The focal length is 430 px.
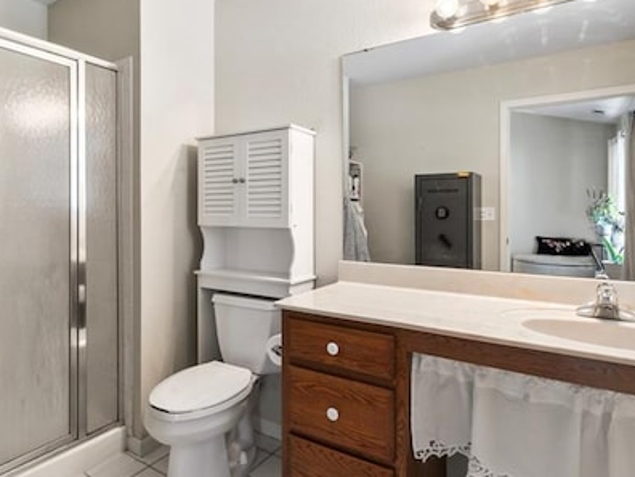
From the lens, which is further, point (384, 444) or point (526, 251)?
point (526, 251)

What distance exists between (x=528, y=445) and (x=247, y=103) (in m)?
1.86

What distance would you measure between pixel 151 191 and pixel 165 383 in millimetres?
888

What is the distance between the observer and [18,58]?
162 centimetres

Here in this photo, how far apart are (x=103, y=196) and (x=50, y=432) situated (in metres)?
1.07

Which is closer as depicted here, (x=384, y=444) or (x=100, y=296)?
(x=384, y=444)

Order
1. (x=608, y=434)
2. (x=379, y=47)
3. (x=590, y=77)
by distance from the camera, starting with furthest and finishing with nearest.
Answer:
(x=379, y=47), (x=590, y=77), (x=608, y=434)

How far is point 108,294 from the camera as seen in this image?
197cm

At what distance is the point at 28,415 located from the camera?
5.49 ft

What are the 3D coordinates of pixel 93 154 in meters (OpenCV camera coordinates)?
(-1.05, -0.39, 1.91)

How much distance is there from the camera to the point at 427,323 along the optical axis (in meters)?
1.27

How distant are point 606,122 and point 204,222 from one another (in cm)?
165

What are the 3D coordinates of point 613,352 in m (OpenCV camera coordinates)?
(0.67, 0.26, 1.06)

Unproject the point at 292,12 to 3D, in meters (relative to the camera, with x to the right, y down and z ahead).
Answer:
(-0.13, -1.09, 2.08)

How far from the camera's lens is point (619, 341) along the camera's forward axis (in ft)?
4.49

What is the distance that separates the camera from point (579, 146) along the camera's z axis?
158 centimetres

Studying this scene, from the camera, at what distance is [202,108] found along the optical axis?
2268 millimetres

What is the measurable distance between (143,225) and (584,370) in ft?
5.72

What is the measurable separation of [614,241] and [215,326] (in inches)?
66.9

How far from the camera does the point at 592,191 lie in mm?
1592

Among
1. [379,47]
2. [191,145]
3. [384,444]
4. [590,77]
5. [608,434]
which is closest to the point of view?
[608,434]

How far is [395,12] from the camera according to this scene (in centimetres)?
185

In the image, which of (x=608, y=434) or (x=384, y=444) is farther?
(x=384, y=444)
